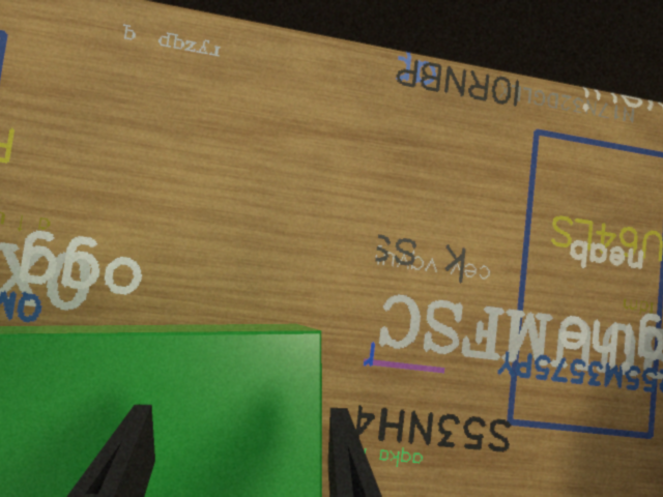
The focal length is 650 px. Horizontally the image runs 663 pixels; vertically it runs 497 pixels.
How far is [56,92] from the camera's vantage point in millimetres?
185

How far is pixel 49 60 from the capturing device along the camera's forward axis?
0.186m

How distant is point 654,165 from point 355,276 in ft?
0.370

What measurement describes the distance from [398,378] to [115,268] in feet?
0.301

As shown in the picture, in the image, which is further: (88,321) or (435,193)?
(435,193)

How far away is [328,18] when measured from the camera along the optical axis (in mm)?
803

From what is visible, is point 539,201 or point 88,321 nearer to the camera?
point 88,321

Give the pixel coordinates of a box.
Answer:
(78, 396)

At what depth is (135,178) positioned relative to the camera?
0.189 meters

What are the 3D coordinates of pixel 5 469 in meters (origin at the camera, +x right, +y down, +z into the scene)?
(-0.073, 0.049, 0.142)

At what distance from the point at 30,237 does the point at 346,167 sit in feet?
0.313

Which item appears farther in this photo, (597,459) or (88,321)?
(597,459)

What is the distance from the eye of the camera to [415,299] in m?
0.206

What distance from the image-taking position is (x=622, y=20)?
0.734 metres

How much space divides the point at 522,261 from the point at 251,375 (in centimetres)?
10.4

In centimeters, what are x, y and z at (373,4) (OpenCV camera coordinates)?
(4.8, -28.2, 75.6)

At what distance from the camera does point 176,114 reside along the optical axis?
193mm

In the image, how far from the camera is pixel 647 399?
0.728ft
